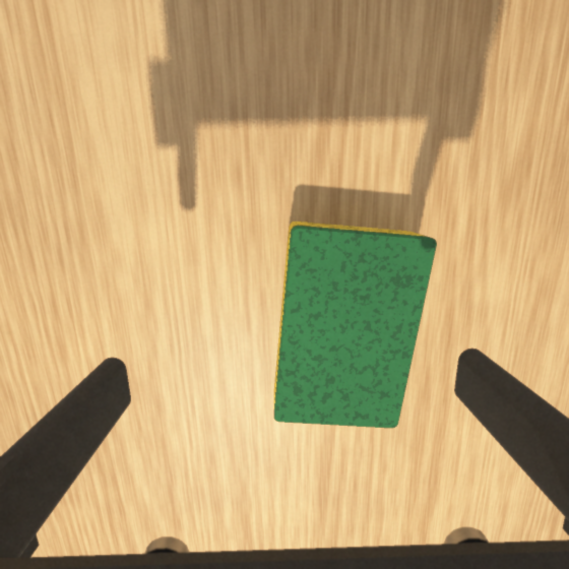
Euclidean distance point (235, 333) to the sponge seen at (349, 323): 6.8 cm
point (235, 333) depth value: 19.2 cm
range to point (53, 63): 15.3 cm
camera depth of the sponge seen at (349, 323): 16.2 cm
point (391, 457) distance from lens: 22.0 cm
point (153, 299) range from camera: 18.5 cm
